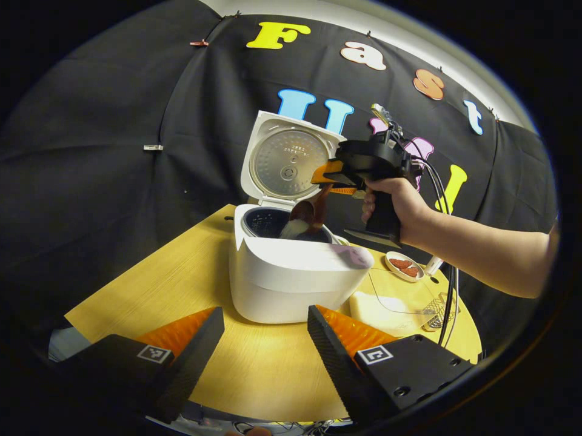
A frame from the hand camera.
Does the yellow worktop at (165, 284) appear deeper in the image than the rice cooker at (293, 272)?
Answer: Yes
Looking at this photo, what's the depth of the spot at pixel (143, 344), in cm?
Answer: 5.6cm
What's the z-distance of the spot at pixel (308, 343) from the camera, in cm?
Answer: 29.3cm
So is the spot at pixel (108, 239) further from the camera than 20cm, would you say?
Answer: Yes
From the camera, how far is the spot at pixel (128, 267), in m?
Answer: 0.679m
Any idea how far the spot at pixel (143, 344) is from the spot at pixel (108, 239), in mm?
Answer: 834mm
